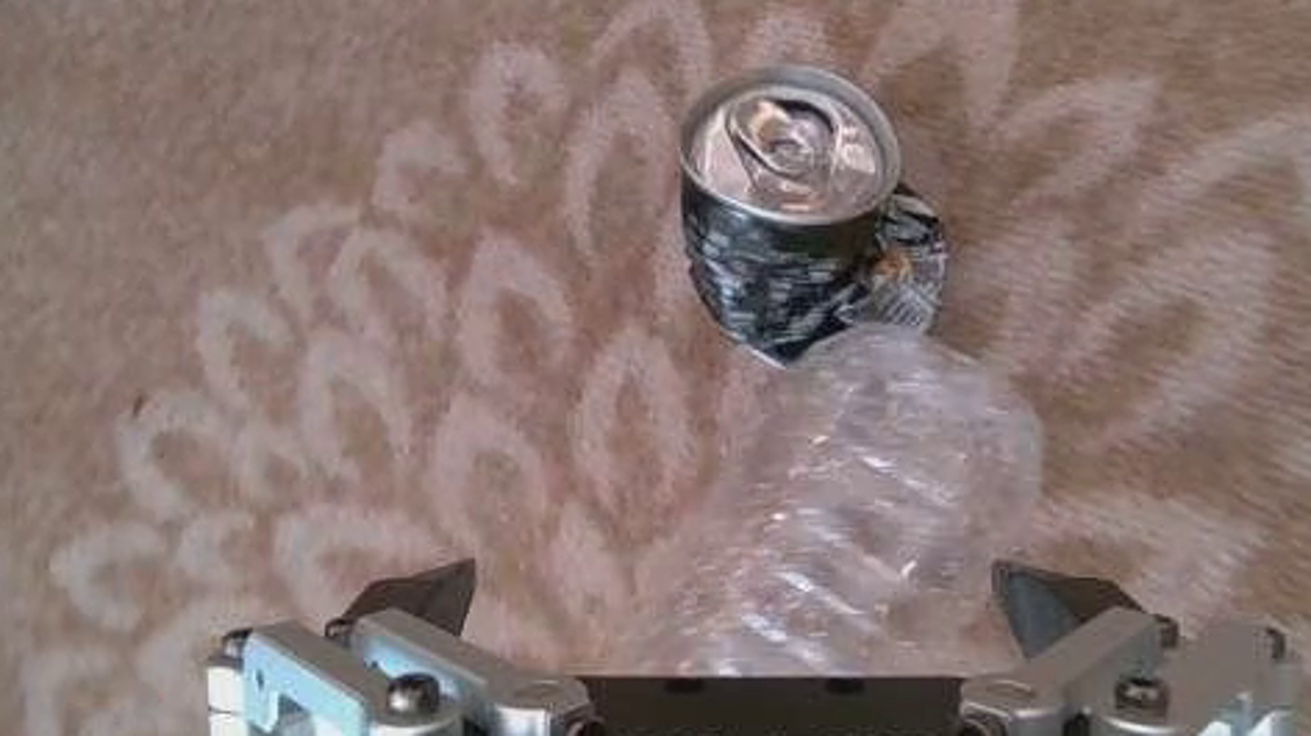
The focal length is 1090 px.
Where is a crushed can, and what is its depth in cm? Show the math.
Location: (787, 209)
Edge pixels: (683, 241), (901, 183)
Span in the image = √((901 − 683)² + (241 − 183)²) = 226 px
Actual span ≈ 5.5 cm
Depth = focal length × actual span / span in the image = 1090 × 5.5 / 226 = 26.5 cm
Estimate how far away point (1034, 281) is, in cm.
27.6
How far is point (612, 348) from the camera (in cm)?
31.6
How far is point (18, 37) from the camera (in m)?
0.48
